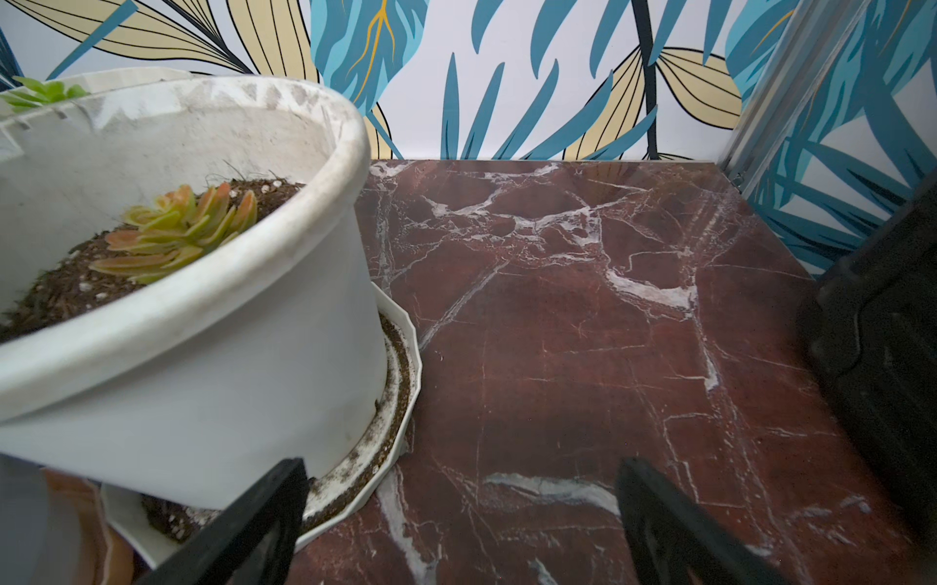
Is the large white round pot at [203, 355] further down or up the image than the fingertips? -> up
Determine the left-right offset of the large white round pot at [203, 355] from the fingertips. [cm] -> left 6.6 centimetres
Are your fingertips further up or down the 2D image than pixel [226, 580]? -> up
